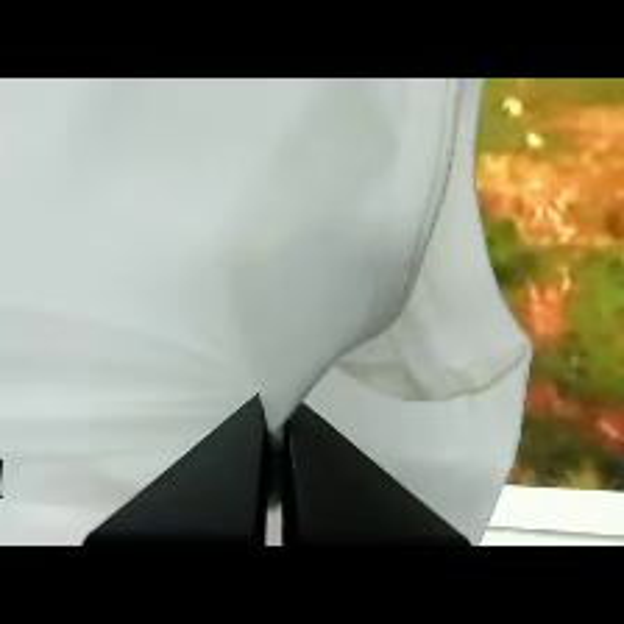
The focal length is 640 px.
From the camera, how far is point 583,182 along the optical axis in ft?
0.748

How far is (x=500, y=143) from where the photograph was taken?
230 mm

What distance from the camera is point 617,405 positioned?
0.248 m

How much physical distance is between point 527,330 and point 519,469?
60mm

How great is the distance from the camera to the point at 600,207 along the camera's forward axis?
0.229 m

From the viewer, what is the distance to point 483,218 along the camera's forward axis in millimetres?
238

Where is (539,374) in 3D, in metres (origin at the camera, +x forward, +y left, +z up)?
(0.251, -0.105, -0.011)

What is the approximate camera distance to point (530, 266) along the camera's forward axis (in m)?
0.239

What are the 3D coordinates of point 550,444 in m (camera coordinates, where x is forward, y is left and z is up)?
(0.258, -0.113, -0.039)

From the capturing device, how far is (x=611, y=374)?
0.803 feet

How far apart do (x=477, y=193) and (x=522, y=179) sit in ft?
0.052

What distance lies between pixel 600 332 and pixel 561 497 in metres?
0.071

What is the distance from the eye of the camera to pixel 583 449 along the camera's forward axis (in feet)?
0.840

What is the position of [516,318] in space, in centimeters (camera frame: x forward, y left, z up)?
(24.5, -9.4, 1.1)

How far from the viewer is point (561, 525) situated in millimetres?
268

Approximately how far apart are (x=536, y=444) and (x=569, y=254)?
3.05 inches

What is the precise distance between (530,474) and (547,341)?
5.8 centimetres

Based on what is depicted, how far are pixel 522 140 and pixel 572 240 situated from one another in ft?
0.134
